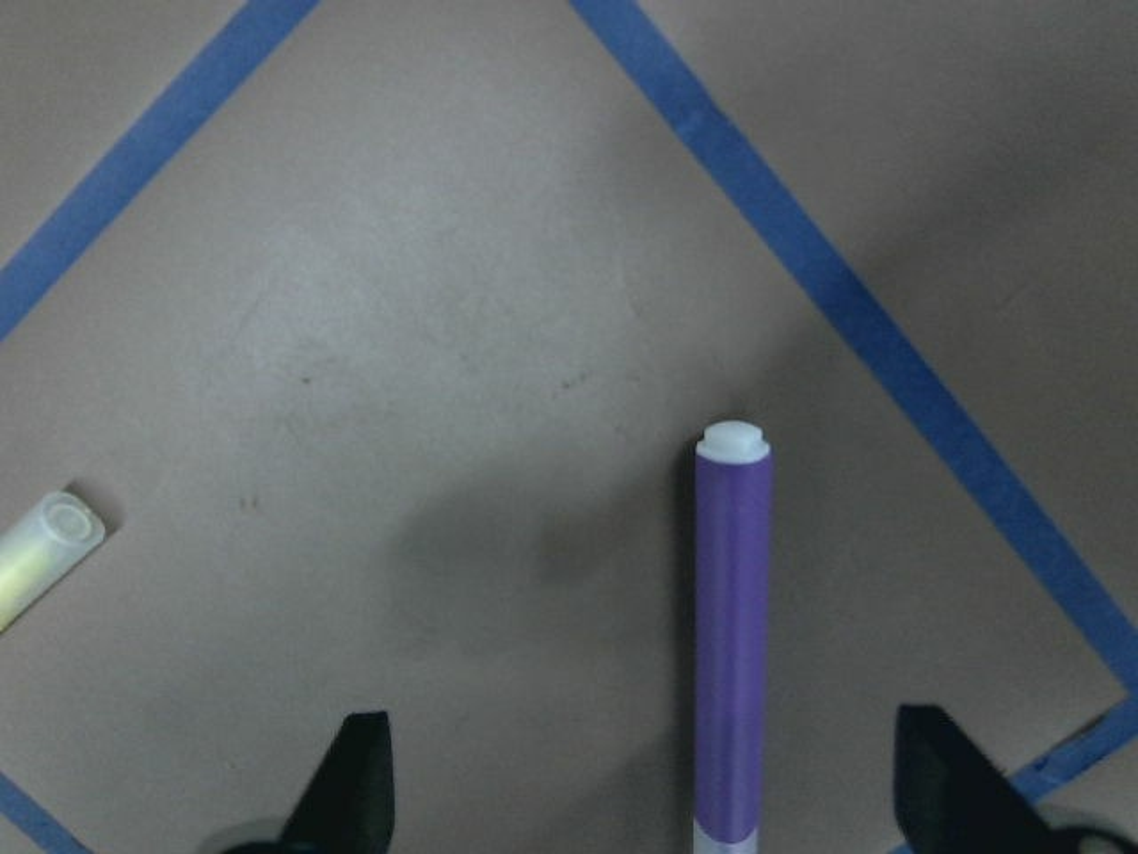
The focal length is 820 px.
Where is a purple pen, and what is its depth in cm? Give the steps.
Pixel: (733, 454)
Edges: (695, 637), (764, 638)
Apparent span = sqrt((764 - 695)**2 + (638 - 637)**2) = 69 px
Actual span ~ 1.6 cm
Distance = focal length * actual span / apparent span = 820 * 1.6 / 69 = 19.0 cm
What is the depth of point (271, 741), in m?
0.207
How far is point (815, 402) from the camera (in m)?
0.181
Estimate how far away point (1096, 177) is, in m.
0.167
